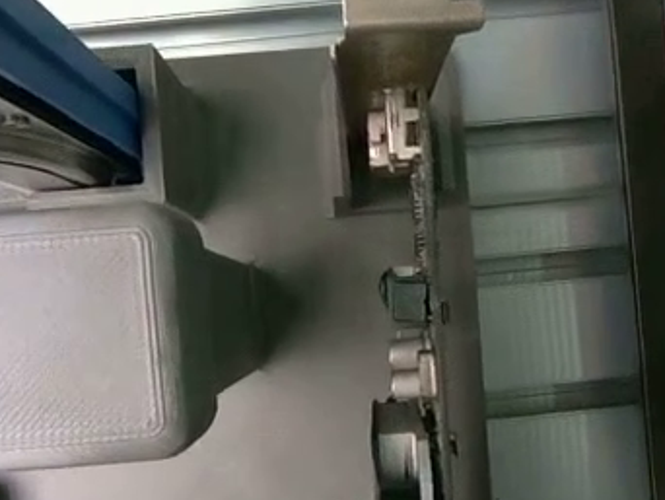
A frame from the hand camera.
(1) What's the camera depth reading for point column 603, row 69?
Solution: 0.226 m
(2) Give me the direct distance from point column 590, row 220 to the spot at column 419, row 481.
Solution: 0.115 m
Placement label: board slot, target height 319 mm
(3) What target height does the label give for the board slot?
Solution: The label gives a target height of 319 mm.
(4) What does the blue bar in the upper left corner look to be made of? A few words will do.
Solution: Painted metal or plastic
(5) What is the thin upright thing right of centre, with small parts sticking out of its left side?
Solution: It looks like a circuit board seen edge-on, with electronic components mounted on it.
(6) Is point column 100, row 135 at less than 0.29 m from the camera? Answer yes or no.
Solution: Yes
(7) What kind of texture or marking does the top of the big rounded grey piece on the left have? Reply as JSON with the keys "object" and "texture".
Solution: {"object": "rounded grey piece", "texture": "fine ridged lines with a rounded border line"}
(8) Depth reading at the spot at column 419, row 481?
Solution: 0.141 m
